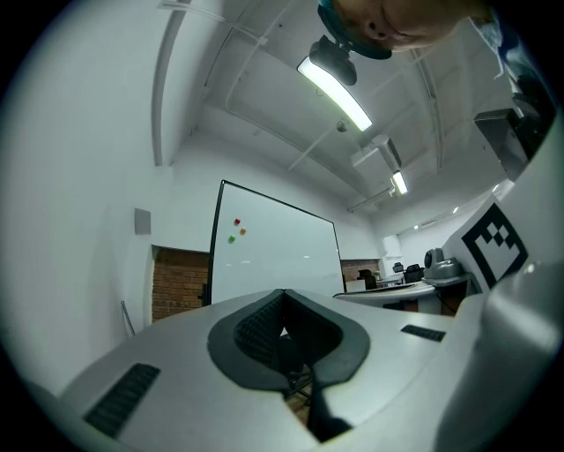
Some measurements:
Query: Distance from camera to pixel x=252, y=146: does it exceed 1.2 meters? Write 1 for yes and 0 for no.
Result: 1
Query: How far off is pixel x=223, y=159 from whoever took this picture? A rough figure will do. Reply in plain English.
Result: The camera is separated from pixel x=223, y=159 by 1.6 meters.
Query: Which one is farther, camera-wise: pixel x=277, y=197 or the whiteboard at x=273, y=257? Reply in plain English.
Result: Of pixel x=277, y=197 and the whiteboard at x=273, y=257, the more distant from the viewpoint is pixel x=277, y=197.
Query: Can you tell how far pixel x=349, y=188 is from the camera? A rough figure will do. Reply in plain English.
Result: Along the camera's viewing axis, pixel x=349, y=188 is 3.1 meters out.
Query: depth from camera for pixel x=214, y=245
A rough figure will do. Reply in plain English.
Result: Pixel x=214, y=245 sits 0.6 meters from the camera.
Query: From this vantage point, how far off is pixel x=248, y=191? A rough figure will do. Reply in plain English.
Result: The estimated depth of pixel x=248, y=191 from the camera is 0.8 meters.
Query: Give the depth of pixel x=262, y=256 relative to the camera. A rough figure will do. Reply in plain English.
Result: Pixel x=262, y=256 has a depth from the camera of 0.7 meters.
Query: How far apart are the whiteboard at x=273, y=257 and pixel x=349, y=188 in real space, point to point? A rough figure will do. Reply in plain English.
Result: The whiteboard at x=273, y=257 and pixel x=349, y=188 sit about 3.1 meters from each other.
